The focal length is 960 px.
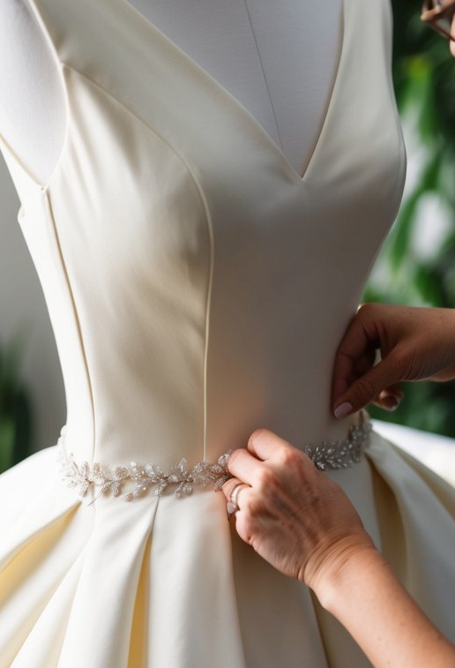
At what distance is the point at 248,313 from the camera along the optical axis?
811 mm

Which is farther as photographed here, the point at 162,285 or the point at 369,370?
the point at 369,370

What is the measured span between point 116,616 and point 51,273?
0.29 m

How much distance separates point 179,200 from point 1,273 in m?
1.42

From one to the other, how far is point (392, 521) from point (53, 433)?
1432 millimetres

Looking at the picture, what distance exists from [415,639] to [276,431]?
25 cm

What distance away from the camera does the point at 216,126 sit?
789mm

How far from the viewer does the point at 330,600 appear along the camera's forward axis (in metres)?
0.72

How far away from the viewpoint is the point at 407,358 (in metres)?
0.94

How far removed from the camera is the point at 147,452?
2.77ft

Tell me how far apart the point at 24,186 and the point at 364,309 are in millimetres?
347

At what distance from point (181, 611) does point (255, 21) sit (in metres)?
0.52

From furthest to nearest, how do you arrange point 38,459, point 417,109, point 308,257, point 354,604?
1. point 417,109
2. point 38,459
3. point 308,257
4. point 354,604

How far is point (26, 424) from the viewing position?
200 cm

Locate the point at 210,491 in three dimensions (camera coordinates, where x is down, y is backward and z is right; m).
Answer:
(0.14, -0.84, -0.02)

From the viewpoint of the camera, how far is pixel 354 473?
931 millimetres

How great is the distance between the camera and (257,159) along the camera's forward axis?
795 millimetres

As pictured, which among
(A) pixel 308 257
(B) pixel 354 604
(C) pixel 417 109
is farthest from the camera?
(C) pixel 417 109

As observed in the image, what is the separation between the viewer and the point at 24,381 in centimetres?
217

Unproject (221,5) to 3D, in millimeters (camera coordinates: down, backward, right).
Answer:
(-295, -865, -5)

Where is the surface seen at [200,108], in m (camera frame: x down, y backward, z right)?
(-0.18, -0.79, -0.02)

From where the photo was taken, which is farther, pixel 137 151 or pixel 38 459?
pixel 38 459

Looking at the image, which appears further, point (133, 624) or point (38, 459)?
point (38, 459)
